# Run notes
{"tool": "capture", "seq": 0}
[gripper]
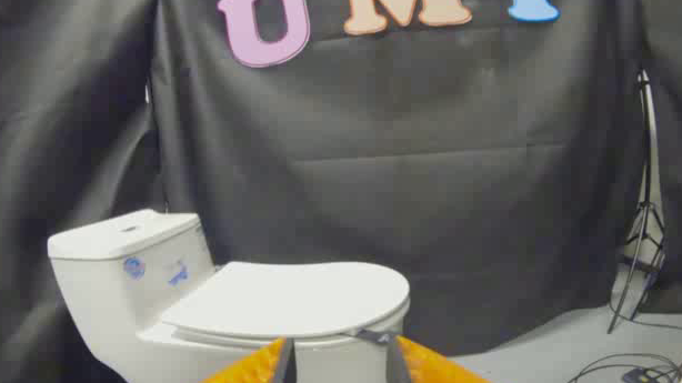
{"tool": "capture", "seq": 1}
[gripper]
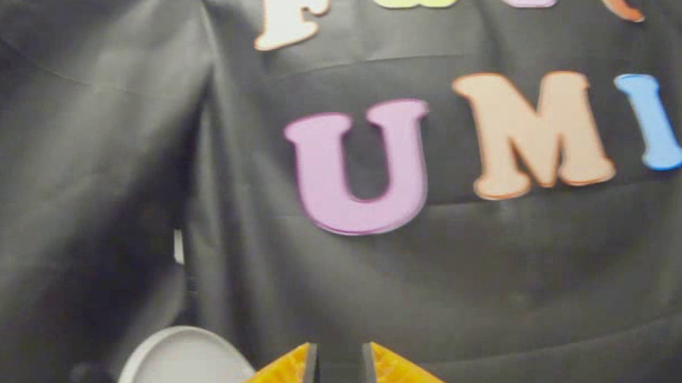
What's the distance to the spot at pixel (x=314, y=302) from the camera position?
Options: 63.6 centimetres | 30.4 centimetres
63.6 centimetres

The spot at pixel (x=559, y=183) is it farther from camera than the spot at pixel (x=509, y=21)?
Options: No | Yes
No

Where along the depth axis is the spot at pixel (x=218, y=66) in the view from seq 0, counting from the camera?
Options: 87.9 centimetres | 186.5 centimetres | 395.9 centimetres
87.9 centimetres

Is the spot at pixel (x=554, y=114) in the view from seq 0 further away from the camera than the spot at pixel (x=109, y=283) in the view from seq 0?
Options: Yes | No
Yes

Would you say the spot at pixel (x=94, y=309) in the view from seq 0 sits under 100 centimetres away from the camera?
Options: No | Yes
Yes

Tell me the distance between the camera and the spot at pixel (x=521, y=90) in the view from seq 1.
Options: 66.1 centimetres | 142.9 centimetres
66.1 centimetres

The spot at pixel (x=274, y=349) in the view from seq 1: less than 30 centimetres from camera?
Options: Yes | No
No

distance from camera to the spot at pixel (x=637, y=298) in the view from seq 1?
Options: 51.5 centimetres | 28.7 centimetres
51.5 centimetres

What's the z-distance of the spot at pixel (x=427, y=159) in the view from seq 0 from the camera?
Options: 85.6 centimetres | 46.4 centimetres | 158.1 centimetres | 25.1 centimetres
85.6 centimetres

